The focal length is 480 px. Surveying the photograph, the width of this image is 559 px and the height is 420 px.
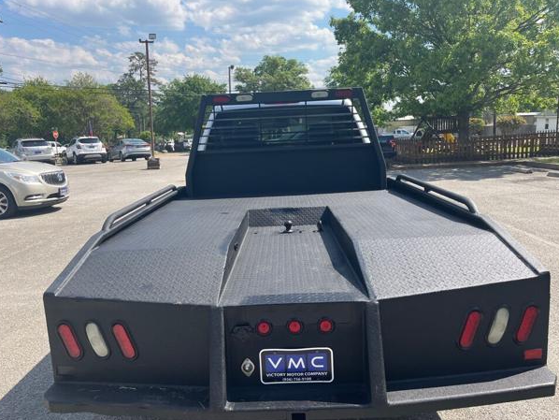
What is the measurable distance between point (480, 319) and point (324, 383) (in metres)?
0.76

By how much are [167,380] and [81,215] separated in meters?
9.13

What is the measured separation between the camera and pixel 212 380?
200 cm

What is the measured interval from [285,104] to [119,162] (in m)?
27.8

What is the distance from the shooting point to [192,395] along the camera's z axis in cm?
211

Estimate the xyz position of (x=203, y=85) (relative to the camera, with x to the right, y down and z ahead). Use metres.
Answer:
(-9.95, -16.24, 61.74)

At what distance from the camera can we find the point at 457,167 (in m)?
18.3

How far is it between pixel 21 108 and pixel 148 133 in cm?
2552

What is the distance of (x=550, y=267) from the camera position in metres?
5.60

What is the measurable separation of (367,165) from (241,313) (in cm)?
293

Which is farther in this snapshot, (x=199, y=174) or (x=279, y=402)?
(x=199, y=174)

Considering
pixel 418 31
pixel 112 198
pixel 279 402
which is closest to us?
pixel 279 402

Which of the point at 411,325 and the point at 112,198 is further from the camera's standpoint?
the point at 112,198

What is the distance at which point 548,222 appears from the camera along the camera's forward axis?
8.02 meters

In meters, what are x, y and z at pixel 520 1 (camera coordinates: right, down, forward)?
(8.92, -7.73, 17.68)

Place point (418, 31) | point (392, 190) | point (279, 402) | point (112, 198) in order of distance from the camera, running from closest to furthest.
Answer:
point (279, 402) < point (392, 190) < point (112, 198) < point (418, 31)

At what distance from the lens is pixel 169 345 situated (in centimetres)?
213

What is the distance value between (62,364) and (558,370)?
127 inches

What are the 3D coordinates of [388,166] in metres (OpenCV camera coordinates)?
(4.41, -1.78, 19.31)

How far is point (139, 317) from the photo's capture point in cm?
212

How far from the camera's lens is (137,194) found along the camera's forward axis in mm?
13792

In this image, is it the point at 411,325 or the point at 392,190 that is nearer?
the point at 411,325

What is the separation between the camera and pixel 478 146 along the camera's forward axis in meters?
19.6
